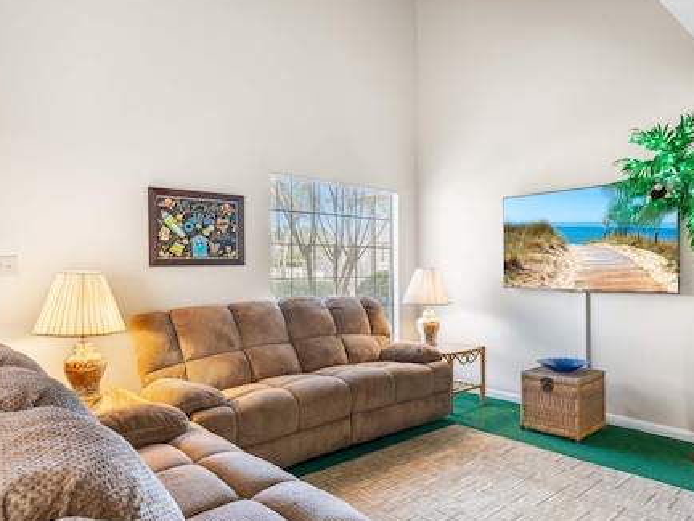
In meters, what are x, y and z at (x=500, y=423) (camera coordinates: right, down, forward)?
(1.21, 1.28, 3.62)

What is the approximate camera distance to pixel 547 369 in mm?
3529

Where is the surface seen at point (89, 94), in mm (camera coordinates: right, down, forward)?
(-1615, -1049, 3299)

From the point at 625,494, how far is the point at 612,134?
8.40ft

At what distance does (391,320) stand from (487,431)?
1757 mm

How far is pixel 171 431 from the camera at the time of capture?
2231mm

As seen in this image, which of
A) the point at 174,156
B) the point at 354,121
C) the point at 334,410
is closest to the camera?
the point at 334,410

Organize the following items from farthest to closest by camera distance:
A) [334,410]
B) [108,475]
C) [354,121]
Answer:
1. [354,121]
2. [334,410]
3. [108,475]

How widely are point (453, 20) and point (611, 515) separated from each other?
14.5 feet

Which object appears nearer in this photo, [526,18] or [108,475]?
[108,475]

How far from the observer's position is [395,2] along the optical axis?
4.98 meters

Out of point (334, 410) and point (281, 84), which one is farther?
point (281, 84)

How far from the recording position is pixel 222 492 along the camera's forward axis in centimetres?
163

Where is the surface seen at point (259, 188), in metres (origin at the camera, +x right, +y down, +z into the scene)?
(-0.69, -0.57, 4.01)

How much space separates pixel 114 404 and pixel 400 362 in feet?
6.49

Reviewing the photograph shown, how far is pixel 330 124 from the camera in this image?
4451 millimetres

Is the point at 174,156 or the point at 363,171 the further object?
the point at 363,171

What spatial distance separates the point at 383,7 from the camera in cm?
486

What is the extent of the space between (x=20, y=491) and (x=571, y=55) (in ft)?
14.2

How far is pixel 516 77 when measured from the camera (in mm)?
4193

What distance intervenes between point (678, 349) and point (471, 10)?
11.5 ft

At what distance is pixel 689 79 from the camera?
10.3ft

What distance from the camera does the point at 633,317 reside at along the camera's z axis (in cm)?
342
